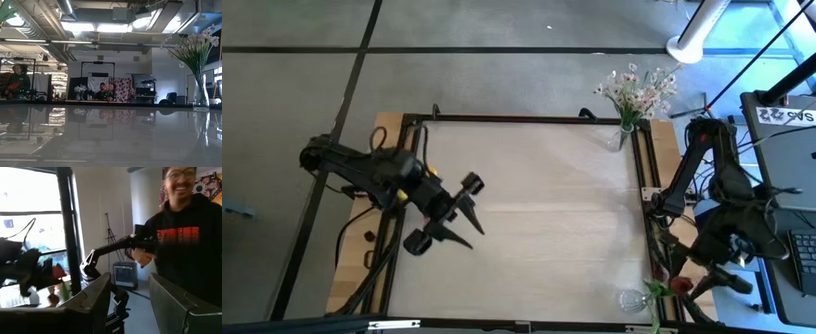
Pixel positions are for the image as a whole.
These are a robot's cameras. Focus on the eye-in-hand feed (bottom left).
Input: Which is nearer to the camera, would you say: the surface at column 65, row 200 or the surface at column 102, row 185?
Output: surface at column 65, row 200
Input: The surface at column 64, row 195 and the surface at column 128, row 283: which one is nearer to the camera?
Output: surface at column 64, row 195
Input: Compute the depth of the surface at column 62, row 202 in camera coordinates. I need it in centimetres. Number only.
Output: 57.6
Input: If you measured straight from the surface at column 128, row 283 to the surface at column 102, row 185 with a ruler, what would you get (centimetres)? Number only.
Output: 232.1
